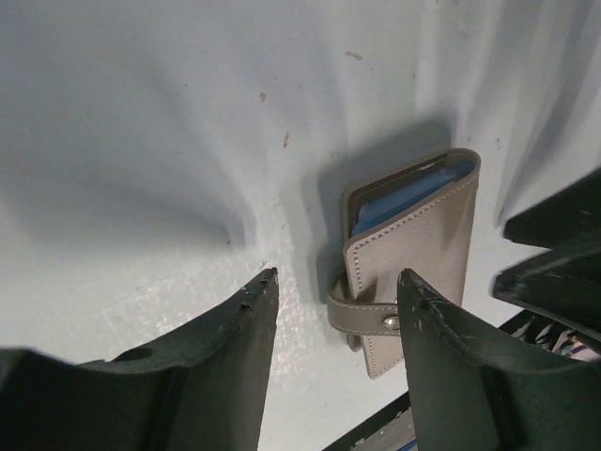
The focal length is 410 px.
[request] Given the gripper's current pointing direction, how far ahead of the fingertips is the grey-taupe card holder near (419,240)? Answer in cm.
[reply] approximately 3 centimetres
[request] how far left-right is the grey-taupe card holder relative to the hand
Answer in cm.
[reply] right: 4 centimetres
